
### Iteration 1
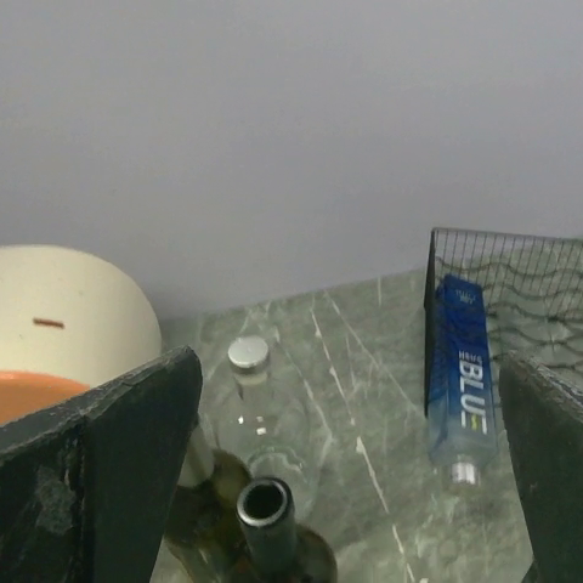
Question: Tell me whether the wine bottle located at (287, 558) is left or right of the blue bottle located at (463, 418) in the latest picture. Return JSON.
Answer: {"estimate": "left"}

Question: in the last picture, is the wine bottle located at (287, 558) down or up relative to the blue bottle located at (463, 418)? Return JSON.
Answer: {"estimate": "down"}


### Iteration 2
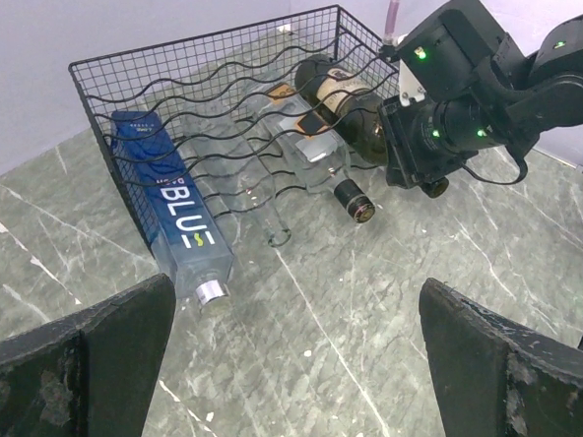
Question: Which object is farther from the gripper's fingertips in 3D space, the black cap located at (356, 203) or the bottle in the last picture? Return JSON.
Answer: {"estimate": "black cap"}

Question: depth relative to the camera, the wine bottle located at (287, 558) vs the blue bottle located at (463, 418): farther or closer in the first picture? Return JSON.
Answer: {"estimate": "closer"}

